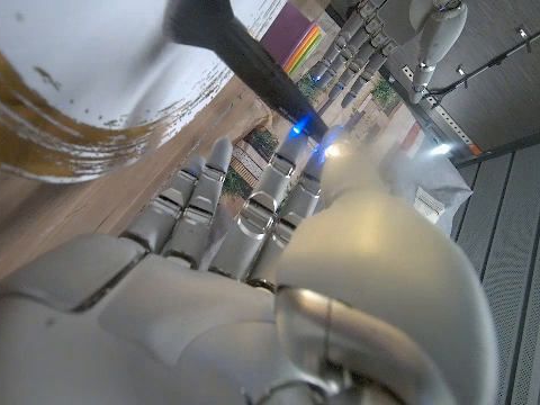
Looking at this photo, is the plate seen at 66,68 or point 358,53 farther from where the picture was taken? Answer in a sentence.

Between the plate seen at 66,68 and point 358,53, the more distant from the lens is point 358,53.

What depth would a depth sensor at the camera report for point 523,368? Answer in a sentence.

The camera is separated from point 523,368 by 125.4 cm.

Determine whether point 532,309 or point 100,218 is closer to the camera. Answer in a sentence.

Of point 532,309 and point 100,218, the camera is closer to point 100,218.

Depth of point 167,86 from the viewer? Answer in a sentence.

The distance from the camera to point 167,86 is 14.3 cm.

